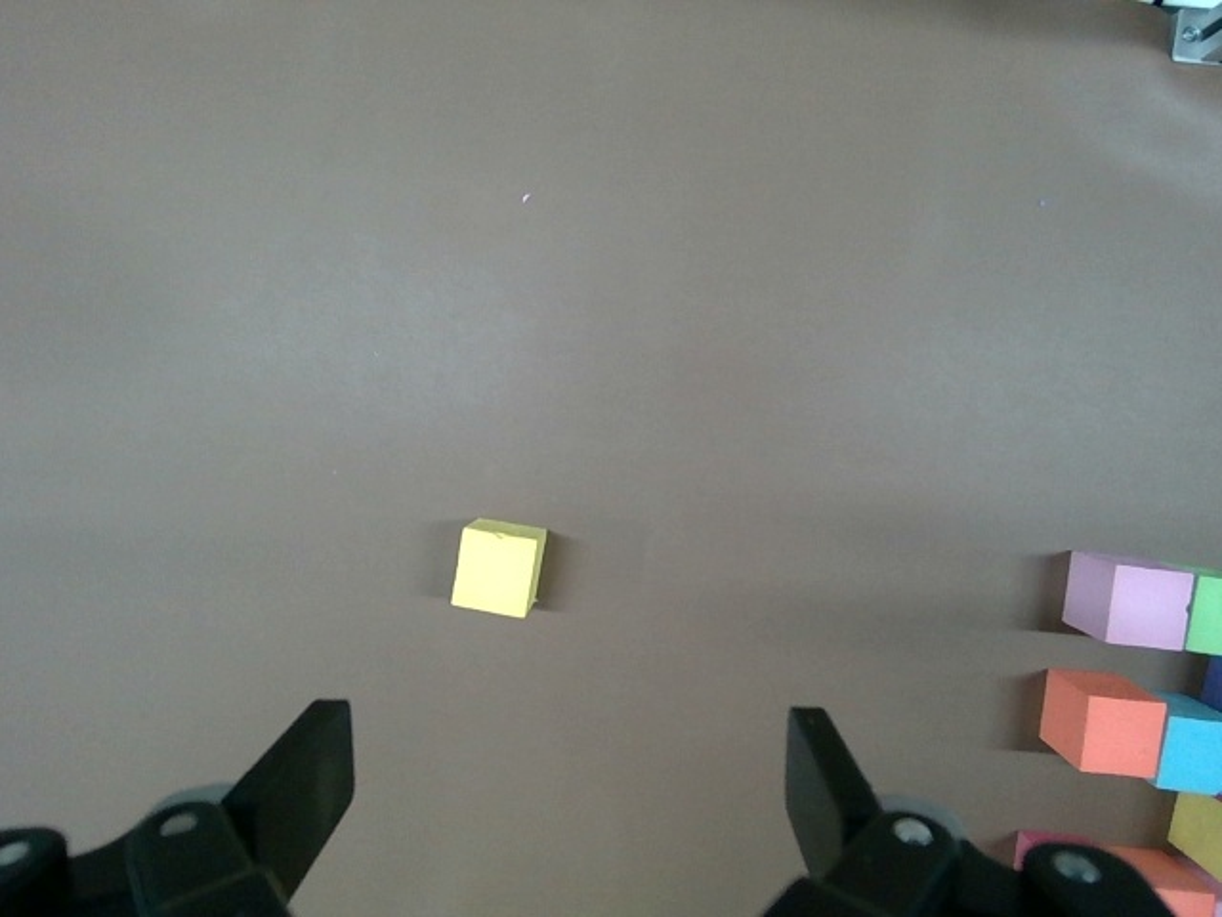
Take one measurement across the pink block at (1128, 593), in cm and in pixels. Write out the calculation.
Real span ≈ 6.6 cm
Edge pixels: (1122, 645), (1133, 559)
Apparent span = sqrt((1133 - 1122)^2 + (645 - 559)^2) = 87 px
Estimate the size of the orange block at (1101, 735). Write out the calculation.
Real span ≈ 8.5 cm
Edge pixels: (1096, 773), (1110, 673)
Apparent span = sqrt((1110 - 1096)^2 + (773 - 673)^2) = 101 px
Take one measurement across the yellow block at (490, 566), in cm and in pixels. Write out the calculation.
Real span ≈ 6.3 cm
Edge pixels: (459, 561), (538, 574)
Apparent span = sqrt((538 - 459)^2 + (574 - 561)^2) = 80 px
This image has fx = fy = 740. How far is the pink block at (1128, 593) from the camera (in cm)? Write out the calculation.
Depth = focal length * real span / apparent span = 740 * 6.6 / 87 = 56.1 cm
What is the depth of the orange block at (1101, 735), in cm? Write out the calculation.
Depth = focal length * real span / apparent span = 740 * 8.5 / 101 = 62.3 cm
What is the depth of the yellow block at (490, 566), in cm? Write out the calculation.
Depth = focal length * real span / apparent span = 740 * 6.3 / 80 = 58.3 cm
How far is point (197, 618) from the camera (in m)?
0.645
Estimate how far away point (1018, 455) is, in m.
0.618
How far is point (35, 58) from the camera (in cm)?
61.3
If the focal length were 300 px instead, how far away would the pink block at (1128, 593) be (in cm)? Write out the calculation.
Depth = focal length * real span / apparent span = 300 * 6.6 / 87 = 22.8 cm
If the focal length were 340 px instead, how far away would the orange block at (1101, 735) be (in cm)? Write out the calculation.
Depth = focal length * real span / apparent span = 340 * 8.5 / 101 = 28.6 cm
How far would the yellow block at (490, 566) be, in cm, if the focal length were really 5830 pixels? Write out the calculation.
Depth = focal length * real span / apparent span = 5830 * 6.3 / 80 = 459.1 cm
